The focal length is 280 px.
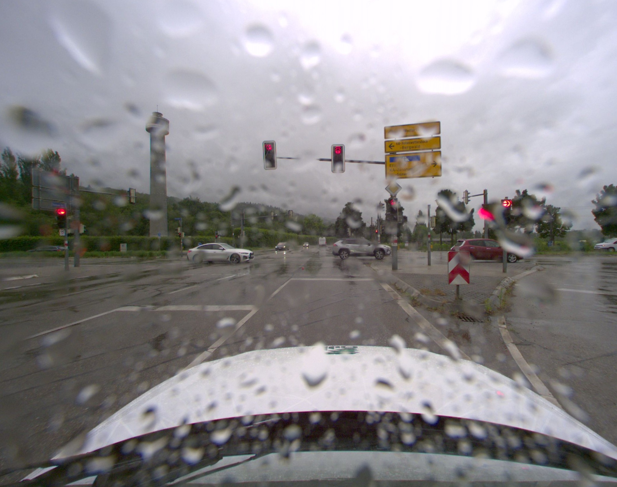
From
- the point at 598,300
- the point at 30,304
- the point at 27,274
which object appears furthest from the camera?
the point at 27,274

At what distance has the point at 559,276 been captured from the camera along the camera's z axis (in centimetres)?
1106

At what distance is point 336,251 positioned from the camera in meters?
22.1

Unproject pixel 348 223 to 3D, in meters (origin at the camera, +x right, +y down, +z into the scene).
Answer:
(8.41, -4.16, 58.53)

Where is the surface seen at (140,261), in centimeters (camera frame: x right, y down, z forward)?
(-1848, 200, 3326)

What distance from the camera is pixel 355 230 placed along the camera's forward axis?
58.1 meters

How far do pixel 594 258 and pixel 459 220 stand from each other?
24.3 m

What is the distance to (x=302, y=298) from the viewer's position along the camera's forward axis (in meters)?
7.65

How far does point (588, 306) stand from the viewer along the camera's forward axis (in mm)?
6082

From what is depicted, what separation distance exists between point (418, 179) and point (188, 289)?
35.4 feet

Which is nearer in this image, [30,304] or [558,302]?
[558,302]

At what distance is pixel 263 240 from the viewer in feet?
195

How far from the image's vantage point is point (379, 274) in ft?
39.5

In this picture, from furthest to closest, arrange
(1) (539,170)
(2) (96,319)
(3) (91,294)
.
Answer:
1. (1) (539,170)
2. (3) (91,294)
3. (2) (96,319)

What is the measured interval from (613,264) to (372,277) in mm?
15341

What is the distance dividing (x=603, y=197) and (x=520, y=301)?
159 ft

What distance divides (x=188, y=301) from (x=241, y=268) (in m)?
9.11

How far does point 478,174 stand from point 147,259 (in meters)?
33.1

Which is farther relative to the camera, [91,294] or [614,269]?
[614,269]

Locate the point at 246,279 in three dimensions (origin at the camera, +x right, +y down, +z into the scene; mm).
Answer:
(-2419, 1404, 11504)

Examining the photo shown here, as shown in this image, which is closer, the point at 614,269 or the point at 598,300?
the point at 598,300

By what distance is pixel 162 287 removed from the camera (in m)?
10.5

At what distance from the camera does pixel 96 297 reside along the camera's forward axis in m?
8.73
